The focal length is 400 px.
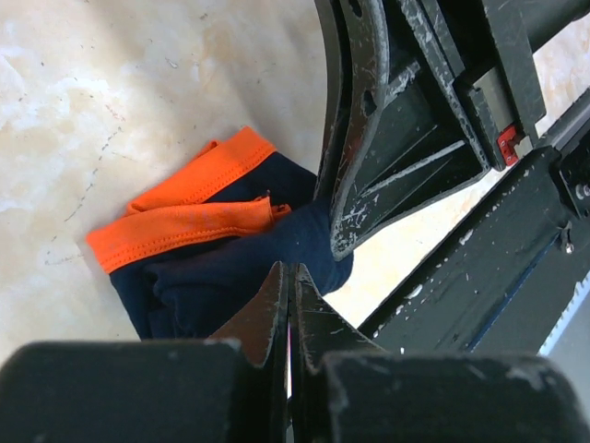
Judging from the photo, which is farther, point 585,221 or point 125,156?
point 585,221

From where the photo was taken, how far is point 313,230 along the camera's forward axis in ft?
0.587

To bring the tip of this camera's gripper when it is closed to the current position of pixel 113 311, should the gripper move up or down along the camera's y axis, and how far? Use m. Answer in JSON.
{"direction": "down", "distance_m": 0.021}

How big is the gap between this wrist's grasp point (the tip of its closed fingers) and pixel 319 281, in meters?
0.037

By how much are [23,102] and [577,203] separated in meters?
0.409

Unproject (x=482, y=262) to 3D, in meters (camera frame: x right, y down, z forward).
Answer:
(0.138, 0.030, 0.295)

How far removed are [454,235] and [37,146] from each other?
25.9cm

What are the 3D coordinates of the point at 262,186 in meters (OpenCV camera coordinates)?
(-0.016, -0.017, 0.197)

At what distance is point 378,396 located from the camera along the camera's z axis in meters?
0.031

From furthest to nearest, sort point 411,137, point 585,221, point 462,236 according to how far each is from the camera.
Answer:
point 585,221
point 462,236
point 411,137

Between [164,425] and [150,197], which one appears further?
[150,197]

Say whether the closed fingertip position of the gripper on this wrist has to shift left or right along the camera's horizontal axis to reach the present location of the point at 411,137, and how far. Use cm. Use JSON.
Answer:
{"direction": "right", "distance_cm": 5.0}

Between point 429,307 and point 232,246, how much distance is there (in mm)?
159

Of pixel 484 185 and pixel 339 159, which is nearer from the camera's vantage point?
pixel 339 159

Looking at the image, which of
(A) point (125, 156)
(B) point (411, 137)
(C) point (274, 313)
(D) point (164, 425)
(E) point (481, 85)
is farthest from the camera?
(A) point (125, 156)

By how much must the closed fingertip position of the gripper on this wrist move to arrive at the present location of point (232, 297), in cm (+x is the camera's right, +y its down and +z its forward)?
(-2.3, 1.2, 1.2)

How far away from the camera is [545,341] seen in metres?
0.319

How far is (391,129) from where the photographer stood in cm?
15.7

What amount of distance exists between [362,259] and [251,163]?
9.6 cm

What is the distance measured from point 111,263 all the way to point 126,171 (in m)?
0.046

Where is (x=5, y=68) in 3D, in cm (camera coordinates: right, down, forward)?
(-12.1, -6.4, 16.2)

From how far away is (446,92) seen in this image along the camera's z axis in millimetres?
139

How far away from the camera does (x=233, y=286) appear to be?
161mm

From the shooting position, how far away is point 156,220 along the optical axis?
169mm

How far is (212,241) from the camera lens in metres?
0.177

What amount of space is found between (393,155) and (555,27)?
6.9 centimetres

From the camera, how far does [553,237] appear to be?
33.6cm
